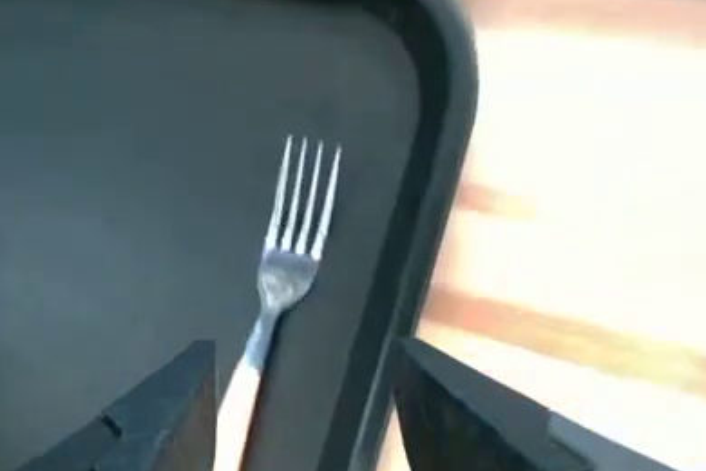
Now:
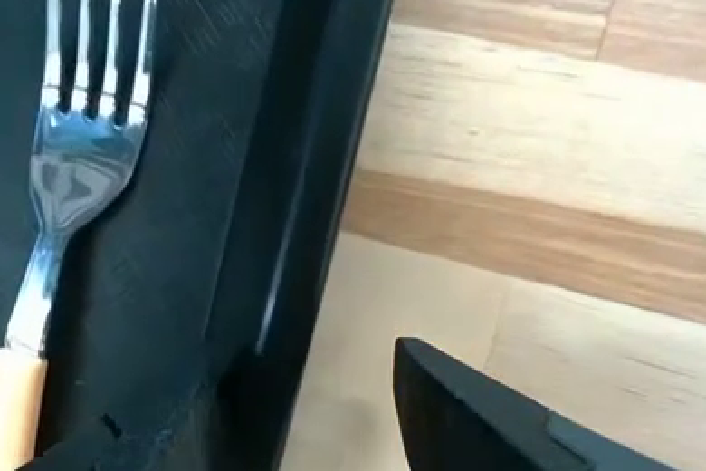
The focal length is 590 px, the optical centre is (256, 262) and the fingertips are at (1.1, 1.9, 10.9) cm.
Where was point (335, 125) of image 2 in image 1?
[421, 262]
